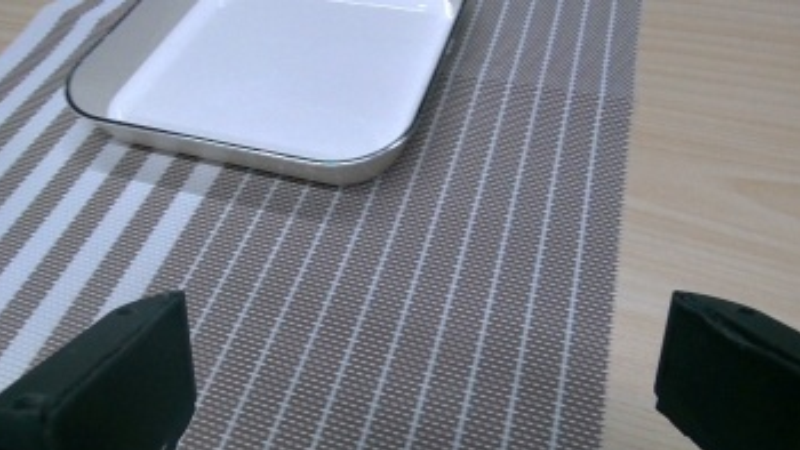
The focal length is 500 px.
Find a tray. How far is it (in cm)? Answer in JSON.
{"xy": [275, 69], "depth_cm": 22.8}
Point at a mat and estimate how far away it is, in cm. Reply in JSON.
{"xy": [401, 378], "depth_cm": 14.9}
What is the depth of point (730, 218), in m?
0.173
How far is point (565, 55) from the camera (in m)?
0.223
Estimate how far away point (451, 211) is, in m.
0.181
